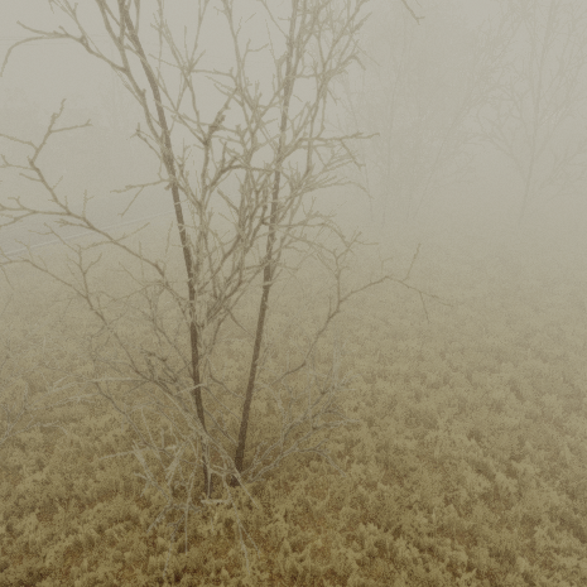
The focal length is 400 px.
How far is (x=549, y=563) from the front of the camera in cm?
738

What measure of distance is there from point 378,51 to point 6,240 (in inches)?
1230

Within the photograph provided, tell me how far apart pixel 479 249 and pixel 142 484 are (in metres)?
17.6

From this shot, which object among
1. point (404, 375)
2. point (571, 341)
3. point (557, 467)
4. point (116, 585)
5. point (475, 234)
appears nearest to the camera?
point (116, 585)

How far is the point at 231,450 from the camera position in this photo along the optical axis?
28.0ft

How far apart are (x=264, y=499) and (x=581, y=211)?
26.1m

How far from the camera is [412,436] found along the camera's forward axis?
934cm

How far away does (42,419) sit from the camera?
913 centimetres

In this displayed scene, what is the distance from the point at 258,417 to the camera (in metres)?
10.1

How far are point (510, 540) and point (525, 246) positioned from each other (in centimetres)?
1590

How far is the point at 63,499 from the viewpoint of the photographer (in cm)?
767

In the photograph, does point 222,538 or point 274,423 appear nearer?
point 222,538

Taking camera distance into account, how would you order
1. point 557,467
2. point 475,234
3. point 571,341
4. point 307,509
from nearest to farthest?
point 307,509, point 557,467, point 571,341, point 475,234

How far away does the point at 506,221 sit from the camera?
24647 millimetres

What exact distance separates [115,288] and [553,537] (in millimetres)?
14241

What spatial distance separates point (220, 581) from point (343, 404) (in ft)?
14.5

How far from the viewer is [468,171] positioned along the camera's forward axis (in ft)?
68.6

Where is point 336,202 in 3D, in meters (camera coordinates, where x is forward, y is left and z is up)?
(27.58, -2.85, 6.28)

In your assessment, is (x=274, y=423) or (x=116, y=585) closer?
(x=116, y=585)

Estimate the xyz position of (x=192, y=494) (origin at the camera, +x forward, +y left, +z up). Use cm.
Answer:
(768, 192, -373)

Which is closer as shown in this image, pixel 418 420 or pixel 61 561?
pixel 61 561

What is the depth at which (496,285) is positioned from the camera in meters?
16.4
